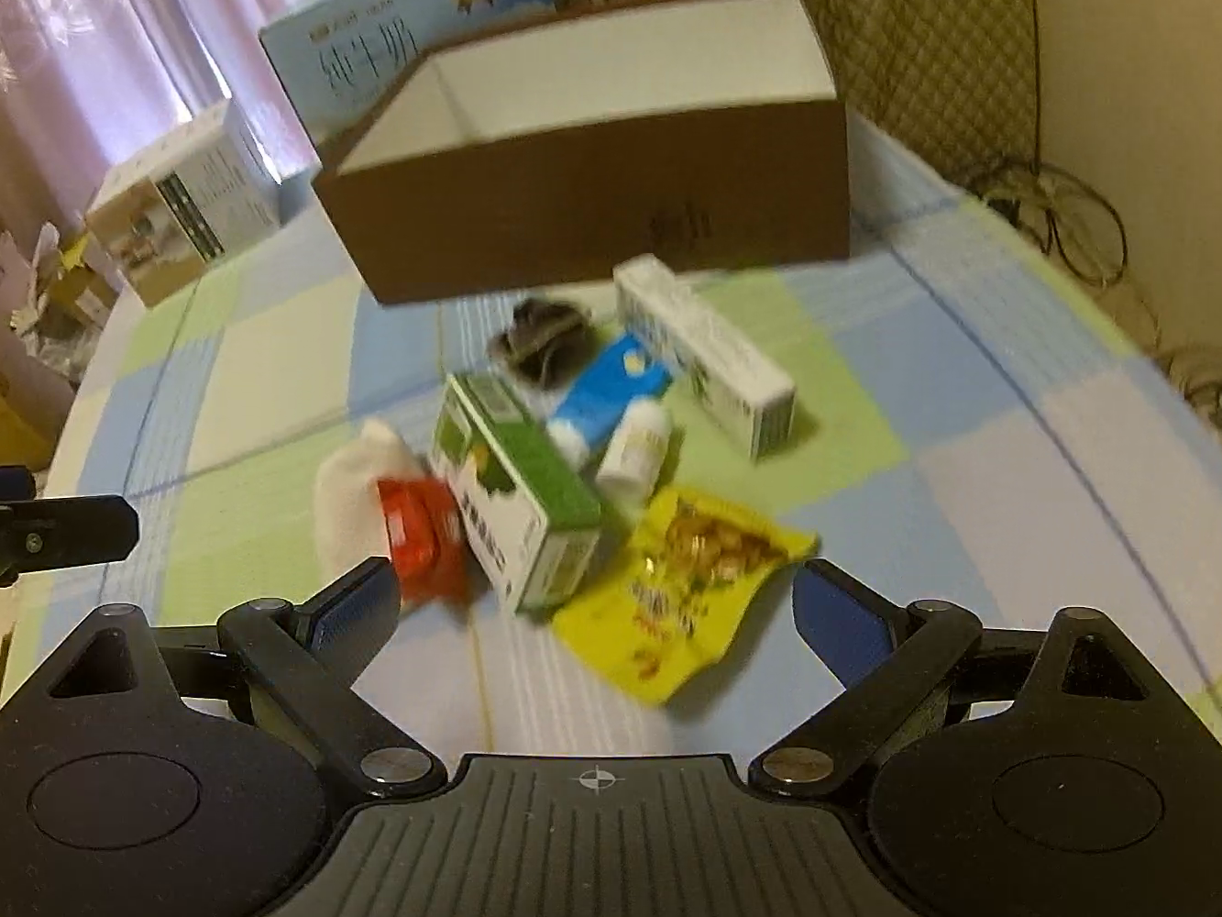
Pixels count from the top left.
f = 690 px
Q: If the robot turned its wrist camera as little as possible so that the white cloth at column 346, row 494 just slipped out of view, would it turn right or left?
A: Right
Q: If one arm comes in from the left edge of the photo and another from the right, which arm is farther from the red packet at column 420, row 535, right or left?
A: Right
